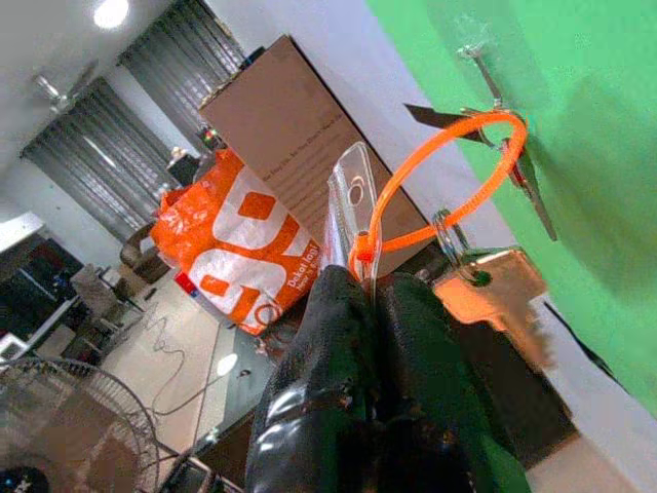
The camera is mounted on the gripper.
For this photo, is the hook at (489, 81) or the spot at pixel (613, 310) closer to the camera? the hook at (489, 81)
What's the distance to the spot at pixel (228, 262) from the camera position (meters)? 0.799 m
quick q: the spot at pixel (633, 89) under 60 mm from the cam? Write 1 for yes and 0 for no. 0
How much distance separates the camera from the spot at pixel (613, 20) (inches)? 3.6 in
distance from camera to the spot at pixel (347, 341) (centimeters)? 6.5 cm
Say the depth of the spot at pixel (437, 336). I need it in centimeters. 6.9 cm
